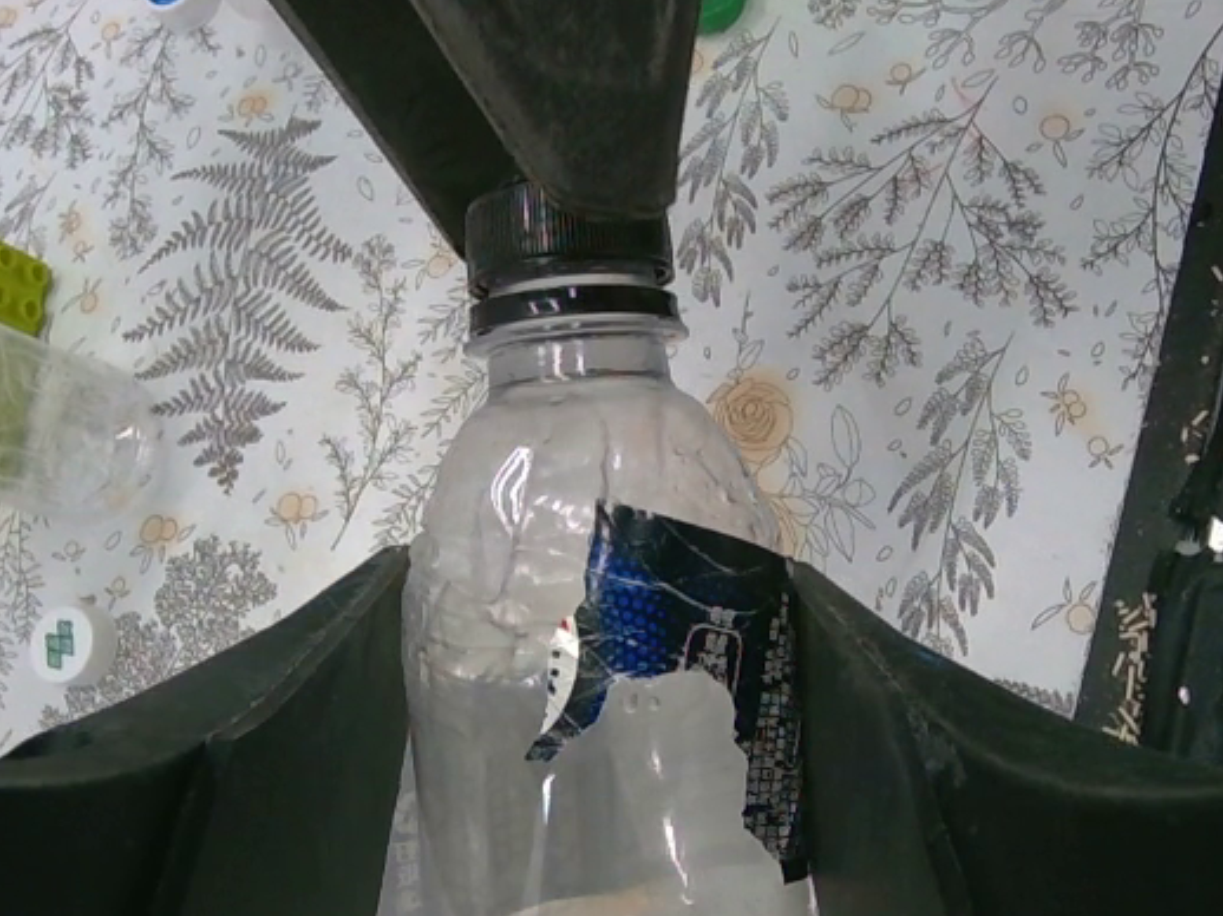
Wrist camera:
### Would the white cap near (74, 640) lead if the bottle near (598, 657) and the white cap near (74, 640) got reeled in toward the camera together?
No

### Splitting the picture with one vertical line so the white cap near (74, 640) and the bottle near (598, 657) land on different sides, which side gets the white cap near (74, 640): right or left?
Left

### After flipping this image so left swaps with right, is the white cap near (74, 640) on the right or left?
Right

